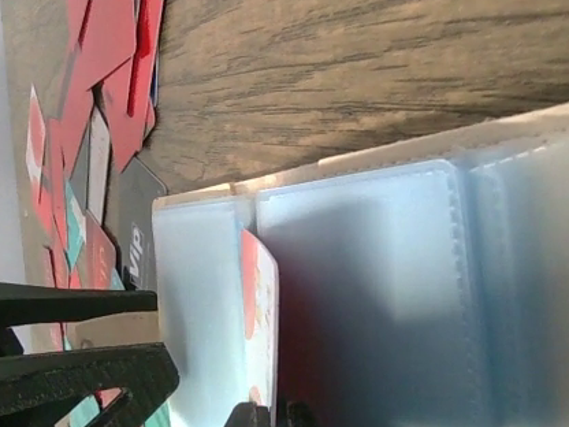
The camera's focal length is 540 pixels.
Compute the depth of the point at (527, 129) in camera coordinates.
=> 0.073 meters from the camera.
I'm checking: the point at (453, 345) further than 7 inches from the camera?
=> No.
